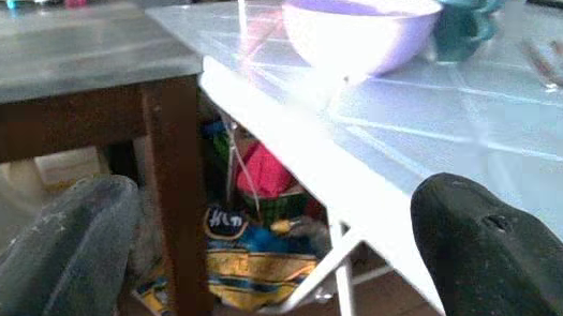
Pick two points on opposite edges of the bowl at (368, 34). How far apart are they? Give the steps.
True size ~ 13.3 cm
Opposite edges: (287, 34), (430, 34)
Size in the image = 430 - 287 = 143 px
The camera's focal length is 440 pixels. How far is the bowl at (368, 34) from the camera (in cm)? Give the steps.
Distance from the camera = focal length * true size / size in the image = 440 * 13.3 / 143 = 40.9 cm
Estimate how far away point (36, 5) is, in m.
0.735
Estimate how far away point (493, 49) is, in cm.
51.0
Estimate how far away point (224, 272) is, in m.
0.916
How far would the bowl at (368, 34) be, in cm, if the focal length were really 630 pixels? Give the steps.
Distance from the camera = focal length * true size / size in the image = 630 * 13.3 / 143 = 58.6 cm
